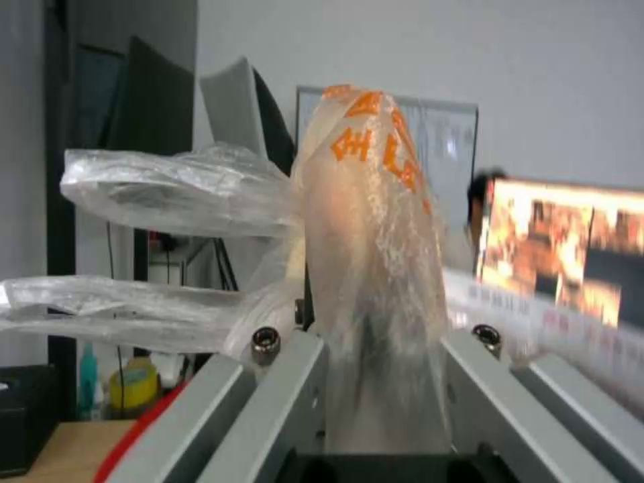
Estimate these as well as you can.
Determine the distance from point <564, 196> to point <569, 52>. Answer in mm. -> About 2394 mm
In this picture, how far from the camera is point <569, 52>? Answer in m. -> About 2.772 m
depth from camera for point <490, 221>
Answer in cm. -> About 123.5 cm
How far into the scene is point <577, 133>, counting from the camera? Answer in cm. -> About 291.9 cm
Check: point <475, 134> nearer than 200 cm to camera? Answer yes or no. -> No
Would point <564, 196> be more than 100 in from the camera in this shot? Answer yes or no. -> No
